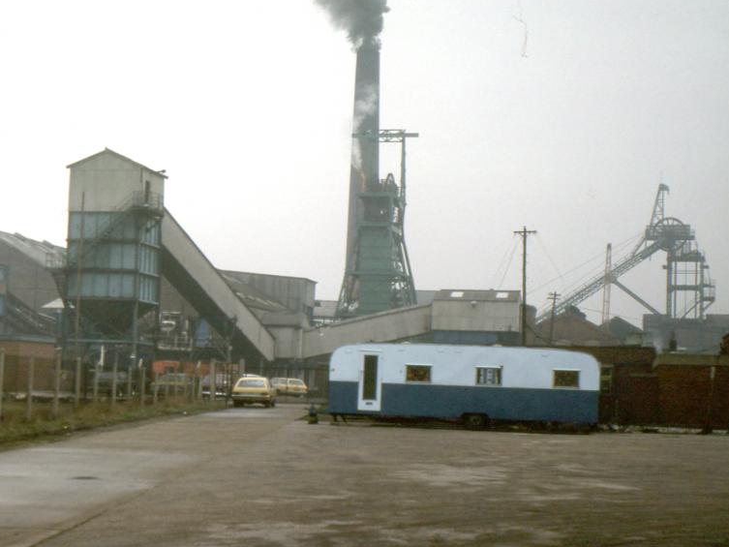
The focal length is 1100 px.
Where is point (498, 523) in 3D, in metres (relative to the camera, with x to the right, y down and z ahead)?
(1.38, 2.58, 11.37)

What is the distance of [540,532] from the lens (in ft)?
35.1

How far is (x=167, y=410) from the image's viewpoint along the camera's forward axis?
126ft

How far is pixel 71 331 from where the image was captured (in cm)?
6340

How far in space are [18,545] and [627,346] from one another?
4770 cm

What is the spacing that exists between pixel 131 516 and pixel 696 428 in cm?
3762

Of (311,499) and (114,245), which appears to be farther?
(114,245)

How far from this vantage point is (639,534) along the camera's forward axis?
10.8 meters

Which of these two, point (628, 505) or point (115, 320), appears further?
point (115, 320)

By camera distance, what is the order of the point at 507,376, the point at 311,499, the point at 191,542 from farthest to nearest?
the point at 507,376 > the point at 311,499 > the point at 191,542

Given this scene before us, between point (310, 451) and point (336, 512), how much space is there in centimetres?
986

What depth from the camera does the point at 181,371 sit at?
69948mm

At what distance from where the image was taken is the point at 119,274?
59.5 metres

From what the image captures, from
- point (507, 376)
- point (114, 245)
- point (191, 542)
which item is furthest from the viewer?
point (114, 245)

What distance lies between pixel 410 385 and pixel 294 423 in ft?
13.6

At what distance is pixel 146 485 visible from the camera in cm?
1458

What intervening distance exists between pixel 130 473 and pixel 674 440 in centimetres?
2067

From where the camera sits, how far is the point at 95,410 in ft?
103

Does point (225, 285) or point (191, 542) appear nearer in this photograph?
point (191, 542)

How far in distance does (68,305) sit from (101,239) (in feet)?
14.5

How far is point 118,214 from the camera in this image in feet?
195

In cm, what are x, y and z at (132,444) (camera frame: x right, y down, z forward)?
(-472, 348, 2219)

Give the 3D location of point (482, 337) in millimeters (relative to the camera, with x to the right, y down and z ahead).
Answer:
(8569, 4643, 80121)
